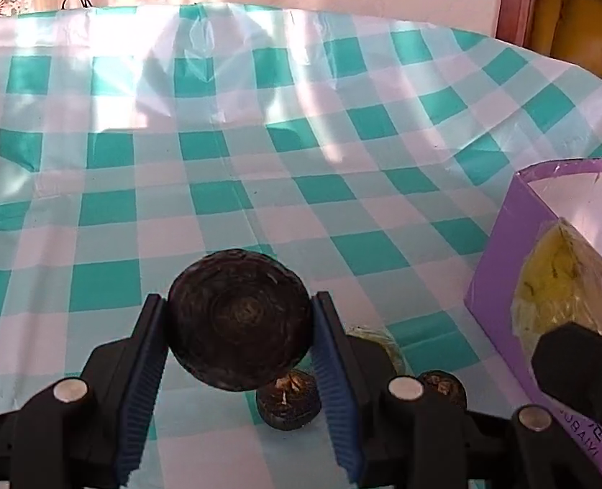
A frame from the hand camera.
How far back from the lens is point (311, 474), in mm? about 225mm
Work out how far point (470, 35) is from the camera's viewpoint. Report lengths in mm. about 620mm
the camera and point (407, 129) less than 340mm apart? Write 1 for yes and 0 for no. 0
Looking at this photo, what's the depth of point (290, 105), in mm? about 573mm
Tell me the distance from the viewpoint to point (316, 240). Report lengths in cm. about 40.0cm
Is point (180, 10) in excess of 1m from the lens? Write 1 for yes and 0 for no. 0
